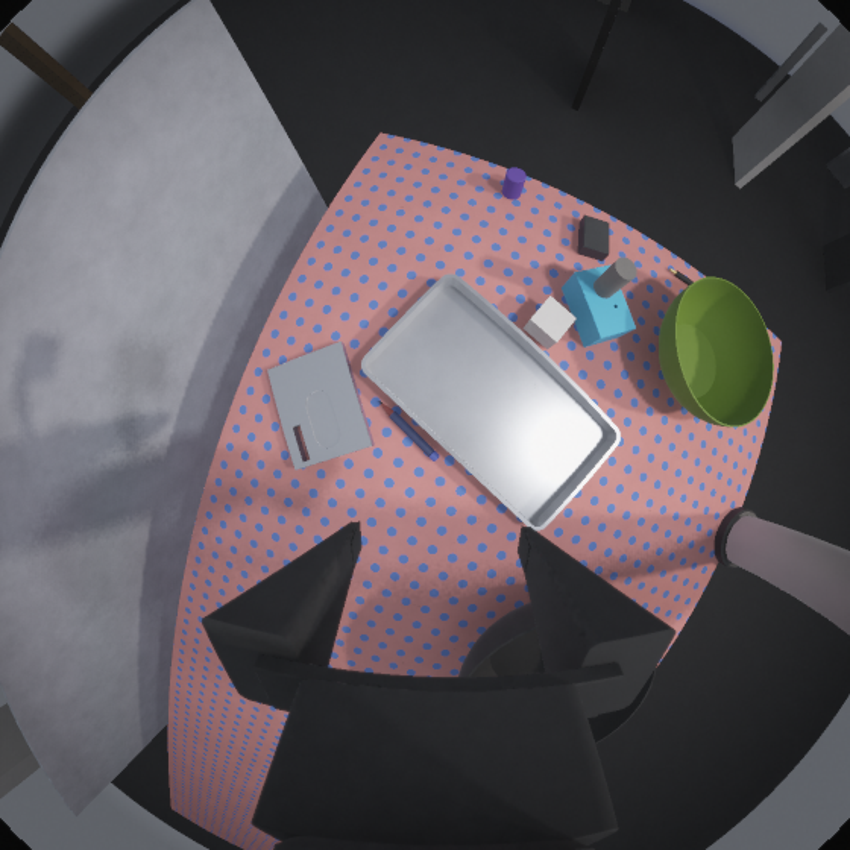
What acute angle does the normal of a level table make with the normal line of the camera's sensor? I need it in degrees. 3
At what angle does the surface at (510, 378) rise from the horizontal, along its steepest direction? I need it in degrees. 0
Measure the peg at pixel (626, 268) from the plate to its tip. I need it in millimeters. 57
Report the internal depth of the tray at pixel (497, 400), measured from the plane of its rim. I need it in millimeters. 27
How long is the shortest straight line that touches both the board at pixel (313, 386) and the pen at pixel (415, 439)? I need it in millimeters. 20
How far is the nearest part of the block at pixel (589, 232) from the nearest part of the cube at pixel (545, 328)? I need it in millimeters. 93
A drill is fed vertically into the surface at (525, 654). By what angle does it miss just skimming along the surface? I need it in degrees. 90
